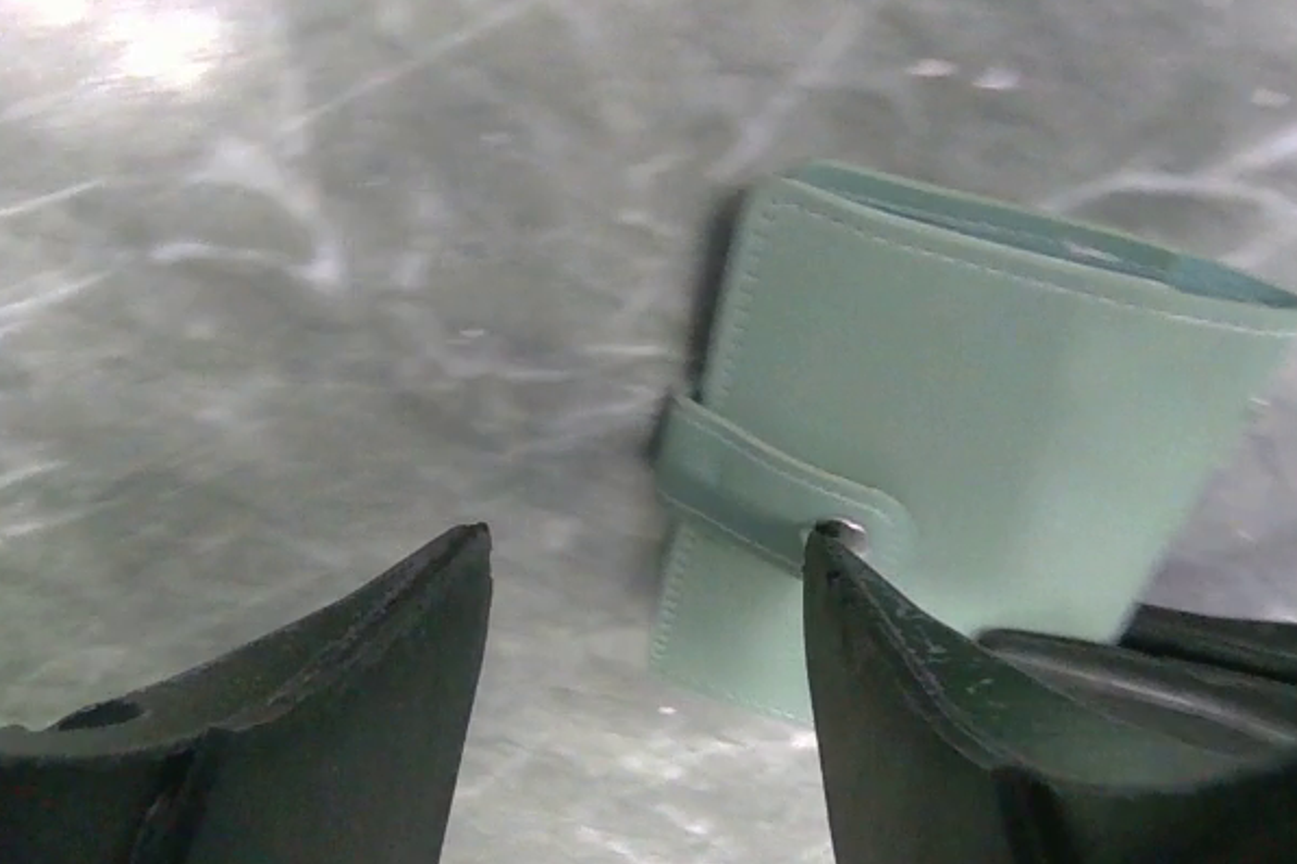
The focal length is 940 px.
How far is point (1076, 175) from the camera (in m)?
0.155
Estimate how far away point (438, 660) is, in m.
0.117
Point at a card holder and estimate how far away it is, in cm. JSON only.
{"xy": [989, 368], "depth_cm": 13.9}
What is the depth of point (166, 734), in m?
0.069
